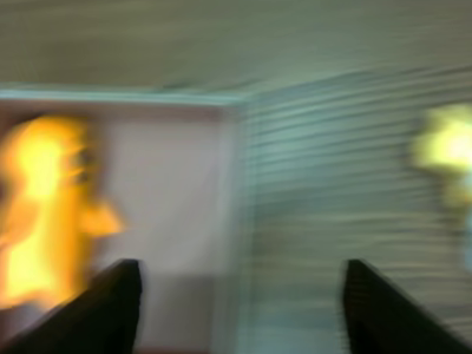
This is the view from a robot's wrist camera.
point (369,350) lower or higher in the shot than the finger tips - Lower
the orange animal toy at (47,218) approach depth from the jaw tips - 15.5 centimeters
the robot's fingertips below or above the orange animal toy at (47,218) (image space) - Below
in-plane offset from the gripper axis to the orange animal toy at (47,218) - Left: 13.7 centimeters; down: 9.5 centimeters
